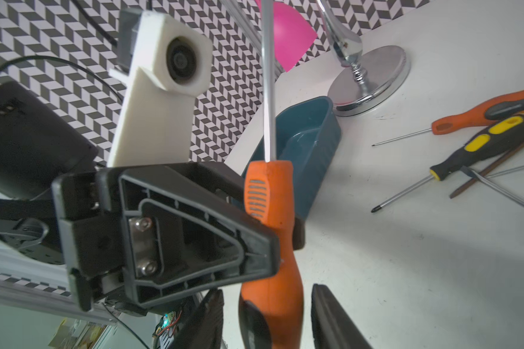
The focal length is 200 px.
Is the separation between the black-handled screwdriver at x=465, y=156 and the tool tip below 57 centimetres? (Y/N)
Y
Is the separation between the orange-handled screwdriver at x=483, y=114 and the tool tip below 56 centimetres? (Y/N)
Y
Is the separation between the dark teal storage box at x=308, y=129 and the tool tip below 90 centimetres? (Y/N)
Y
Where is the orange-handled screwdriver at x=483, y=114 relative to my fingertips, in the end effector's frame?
23.4 centimetres right, 5.4 centimetres up and 14.9 centimetres forward
